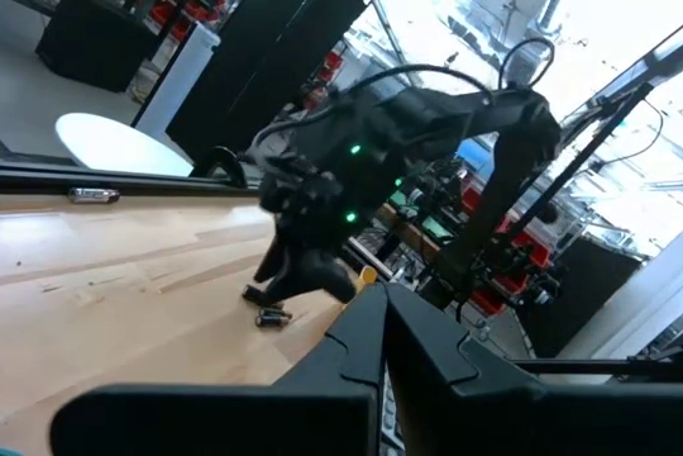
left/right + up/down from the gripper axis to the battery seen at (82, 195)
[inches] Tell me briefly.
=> Shift 10.7 inches to the left and 1.8 inches down.
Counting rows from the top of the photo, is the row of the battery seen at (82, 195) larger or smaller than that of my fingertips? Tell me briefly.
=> The row number is smaller for the battery seen at (82, 195).
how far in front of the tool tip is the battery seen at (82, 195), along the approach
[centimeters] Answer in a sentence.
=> The axial distance from the jaws to the battery seen at (82, 195) is 28.6 centimeters.
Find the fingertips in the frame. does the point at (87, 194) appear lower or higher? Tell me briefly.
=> The point at (87, 194) is higher in the frame.
